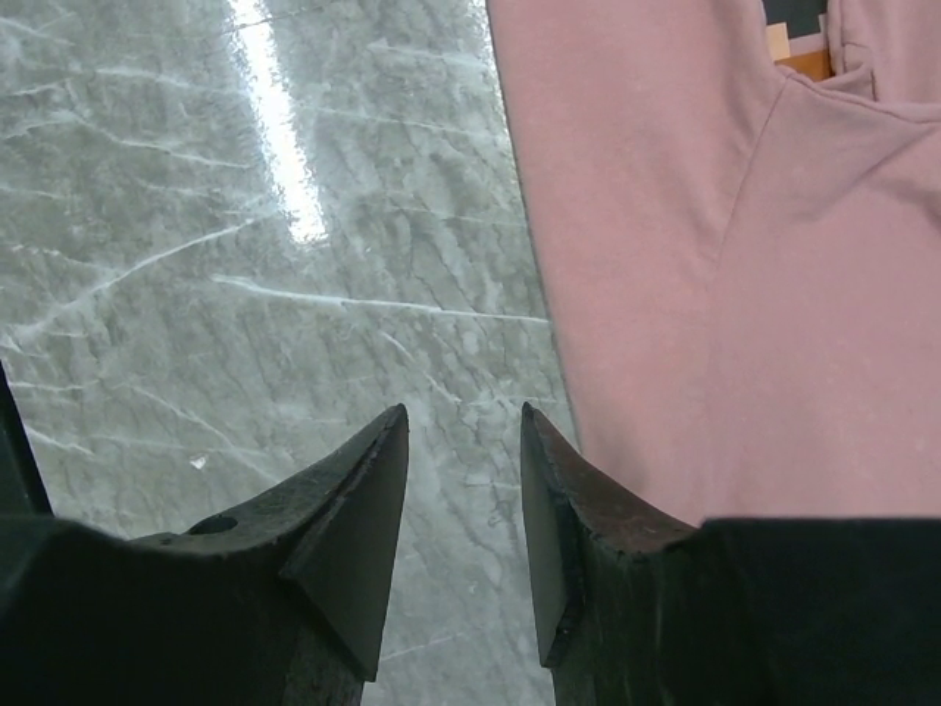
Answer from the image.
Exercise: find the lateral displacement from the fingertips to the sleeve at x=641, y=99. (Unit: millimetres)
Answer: 69 right
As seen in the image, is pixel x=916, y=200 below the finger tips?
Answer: no
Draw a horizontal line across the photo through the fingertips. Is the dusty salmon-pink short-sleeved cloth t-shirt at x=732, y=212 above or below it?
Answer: above
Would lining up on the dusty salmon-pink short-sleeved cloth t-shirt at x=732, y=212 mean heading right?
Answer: yes
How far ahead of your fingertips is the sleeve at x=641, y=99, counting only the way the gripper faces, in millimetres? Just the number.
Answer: 147
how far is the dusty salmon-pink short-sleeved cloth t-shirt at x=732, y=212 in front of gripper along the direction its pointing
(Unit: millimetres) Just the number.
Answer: 119
